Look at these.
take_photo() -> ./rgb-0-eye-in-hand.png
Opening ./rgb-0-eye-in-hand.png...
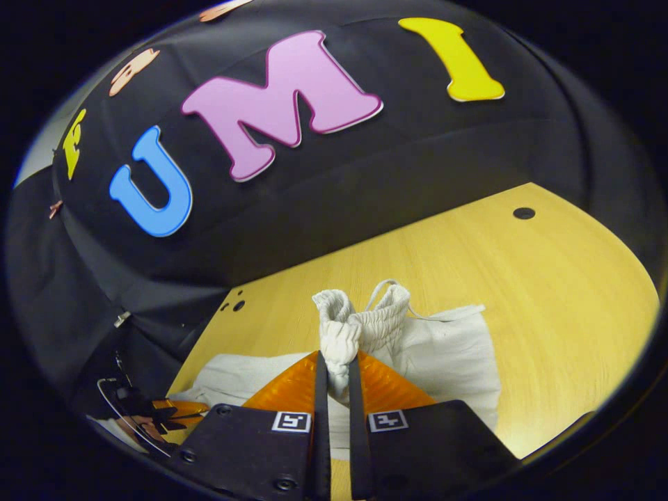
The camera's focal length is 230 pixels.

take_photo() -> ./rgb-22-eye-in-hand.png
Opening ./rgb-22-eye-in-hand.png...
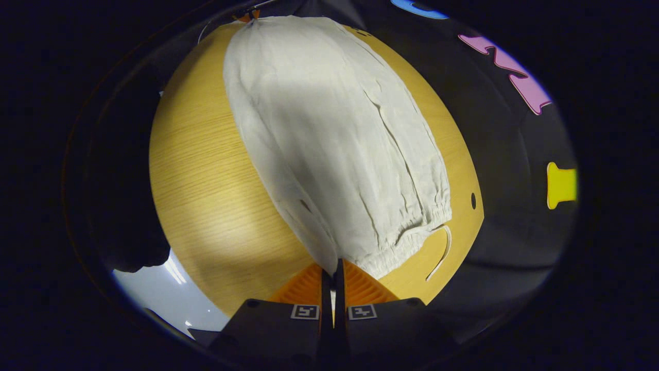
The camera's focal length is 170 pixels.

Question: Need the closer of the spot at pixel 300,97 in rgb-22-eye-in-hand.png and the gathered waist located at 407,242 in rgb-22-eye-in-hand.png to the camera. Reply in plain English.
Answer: Closer: the spot at pixel 300,97 in rgb-22-eye-in-hand.png

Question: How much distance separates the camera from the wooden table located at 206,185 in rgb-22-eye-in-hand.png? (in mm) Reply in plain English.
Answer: It's roughly 120 millimetres from the lens.

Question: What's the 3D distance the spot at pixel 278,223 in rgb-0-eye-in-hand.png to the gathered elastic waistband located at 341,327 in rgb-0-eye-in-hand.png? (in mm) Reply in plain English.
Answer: About 475 millimetres apart.

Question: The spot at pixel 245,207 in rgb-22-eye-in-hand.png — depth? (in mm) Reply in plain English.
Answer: It's about 135 millimetres away.

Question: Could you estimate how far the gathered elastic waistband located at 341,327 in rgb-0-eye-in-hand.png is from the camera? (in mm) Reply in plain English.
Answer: 132 millimetres or so.

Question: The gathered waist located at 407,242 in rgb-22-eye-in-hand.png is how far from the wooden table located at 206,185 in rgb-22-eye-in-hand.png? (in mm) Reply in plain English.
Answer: It comes to 253 millimetres.

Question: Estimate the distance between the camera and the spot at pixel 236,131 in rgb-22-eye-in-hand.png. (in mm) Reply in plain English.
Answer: 137 millimetres or so.

